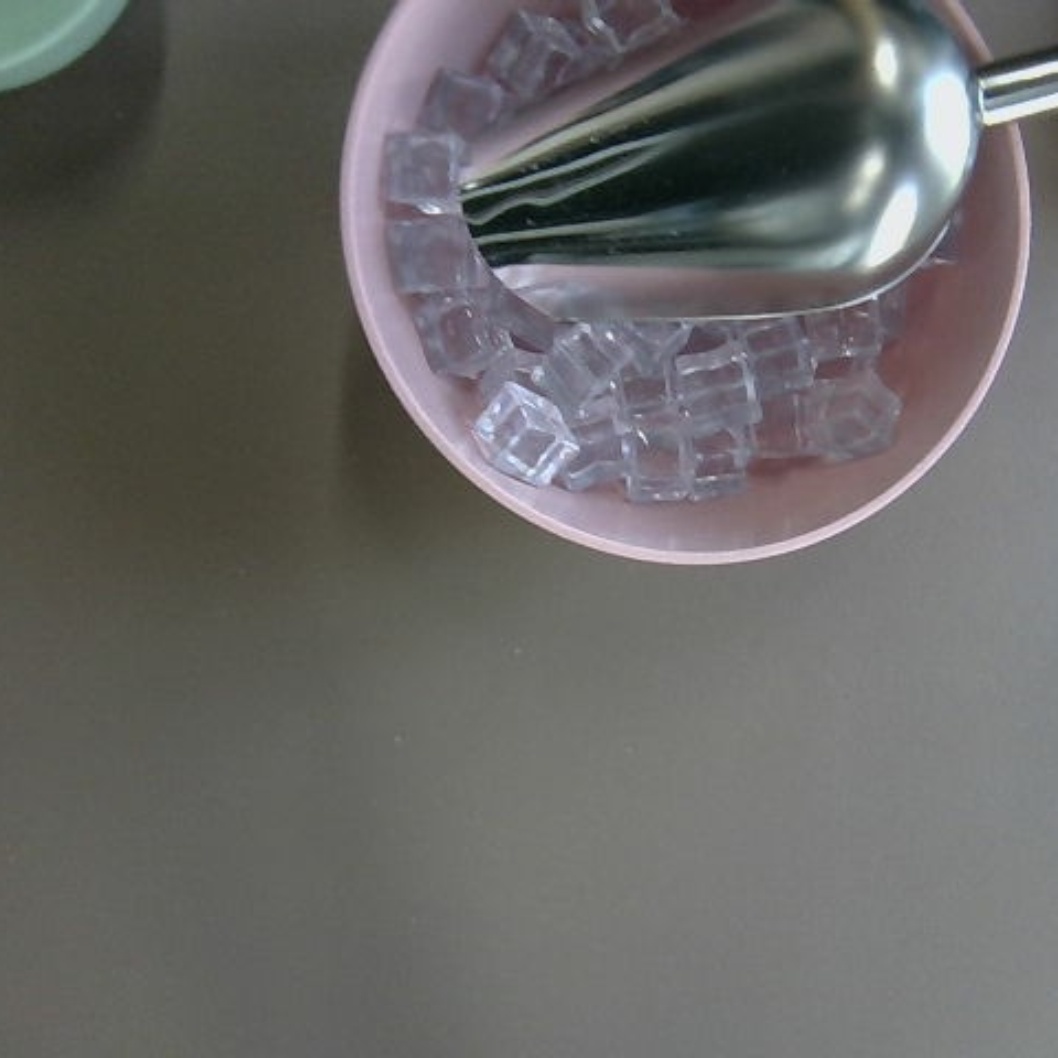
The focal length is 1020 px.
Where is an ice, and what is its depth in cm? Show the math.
Position in the image: (523, 435)
Opposite edges: (487, 405), (561, 467)
Apparent span = √((561 − 487)² + (467 − 405)²) = 97 px
Real span ≈ 3.0 cm
Depth = focal length × real span ÷ apparent span = 1020 × 3.0 ÷ 97 = 31.5 cm
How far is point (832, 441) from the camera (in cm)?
33.5
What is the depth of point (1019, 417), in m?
0.415
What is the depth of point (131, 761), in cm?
36.1
